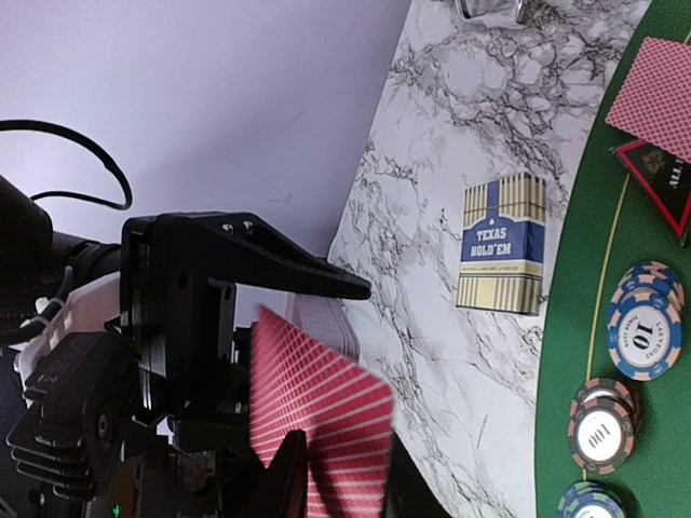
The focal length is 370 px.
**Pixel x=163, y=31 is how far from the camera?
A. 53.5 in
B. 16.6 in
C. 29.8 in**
B

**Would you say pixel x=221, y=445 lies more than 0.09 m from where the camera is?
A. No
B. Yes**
B

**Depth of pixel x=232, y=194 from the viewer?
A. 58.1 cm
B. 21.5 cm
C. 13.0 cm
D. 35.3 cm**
A

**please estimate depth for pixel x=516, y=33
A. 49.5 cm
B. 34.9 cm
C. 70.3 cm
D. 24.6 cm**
D

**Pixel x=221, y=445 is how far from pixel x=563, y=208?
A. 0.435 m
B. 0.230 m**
B

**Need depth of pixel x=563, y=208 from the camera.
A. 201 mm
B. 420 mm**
A

